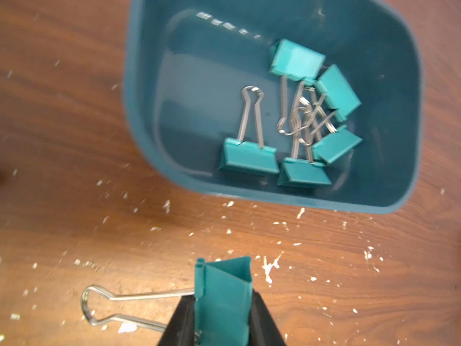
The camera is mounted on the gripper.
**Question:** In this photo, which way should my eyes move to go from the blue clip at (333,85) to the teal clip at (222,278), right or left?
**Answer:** Left.

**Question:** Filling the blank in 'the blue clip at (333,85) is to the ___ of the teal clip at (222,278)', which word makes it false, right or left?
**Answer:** Left.

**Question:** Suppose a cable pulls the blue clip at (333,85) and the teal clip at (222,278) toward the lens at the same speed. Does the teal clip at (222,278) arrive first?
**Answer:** Yes.

